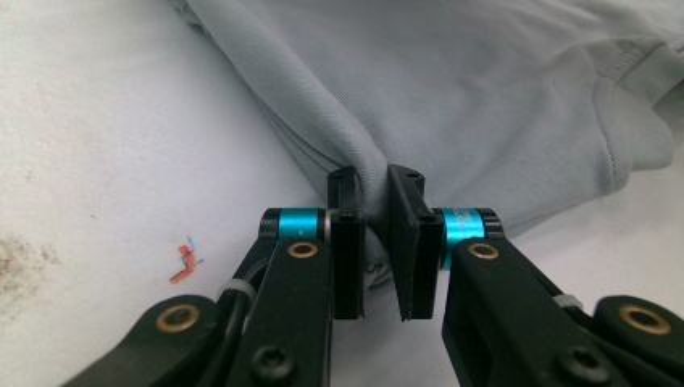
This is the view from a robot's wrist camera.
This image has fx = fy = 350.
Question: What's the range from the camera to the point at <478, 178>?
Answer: 11.1 centimeters

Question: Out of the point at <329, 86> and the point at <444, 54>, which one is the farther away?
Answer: the point at <444, 54>

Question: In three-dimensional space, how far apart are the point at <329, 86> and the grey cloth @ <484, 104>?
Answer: 6.1 centimeters

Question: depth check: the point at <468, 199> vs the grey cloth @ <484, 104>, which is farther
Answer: the grey cloth @ <484, 104>

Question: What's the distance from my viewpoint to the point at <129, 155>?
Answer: 11.7 centimeters

